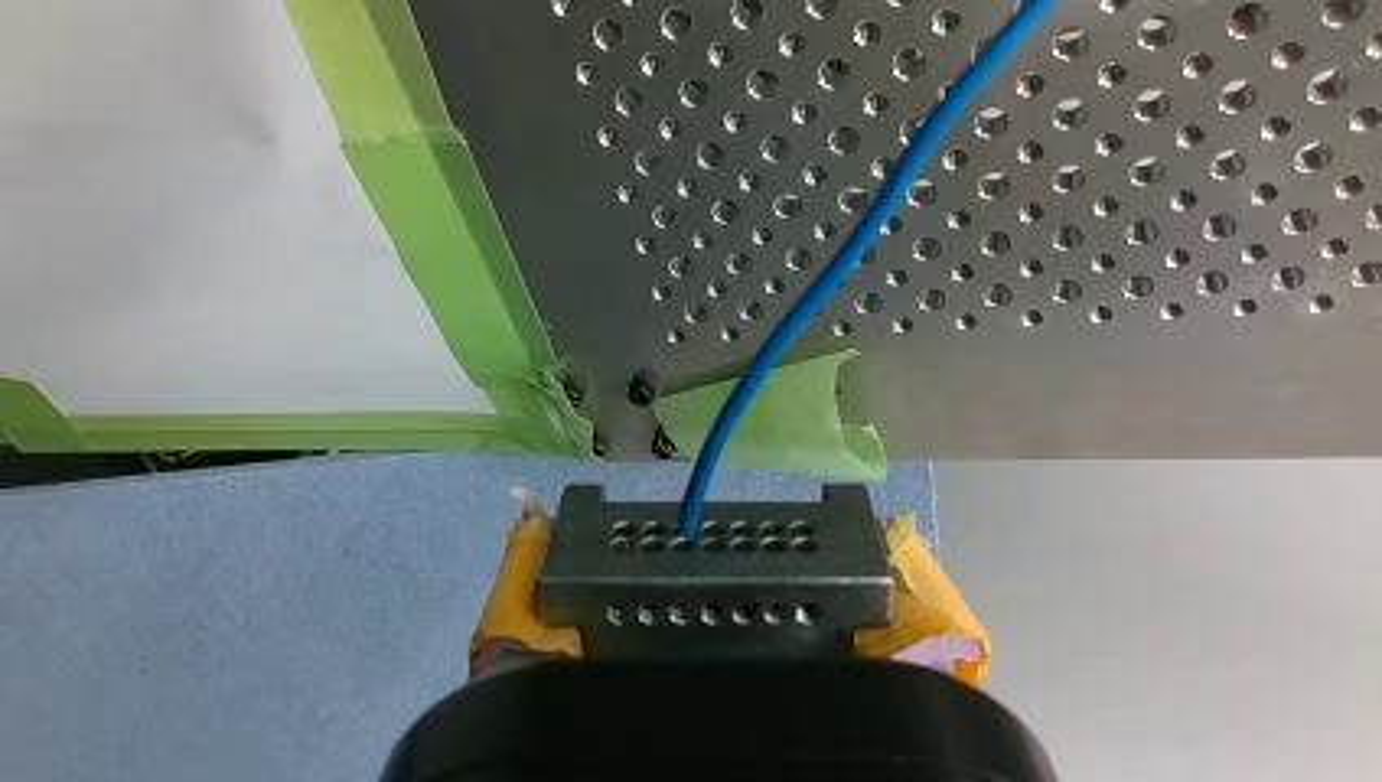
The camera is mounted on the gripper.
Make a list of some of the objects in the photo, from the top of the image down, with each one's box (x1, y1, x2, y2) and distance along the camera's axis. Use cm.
1. perforated metal plate: [414, 0, 1382, 456], 28.6 cm
2. white paper sheet: [0, 0, 492, 417], 36.9 cm
3. green tape: [287, 0, 593, 453], 32.6 cm
4. green tape: [655, 352, 887, 479], 36.8 cm
5. black screw: [629, 371, 658, 407], 38.0 cm
6. green tape: [0, 378, 85, 453], 49.9 cm
7. green tape: [72, 414, 554, 453], 47.0 cm

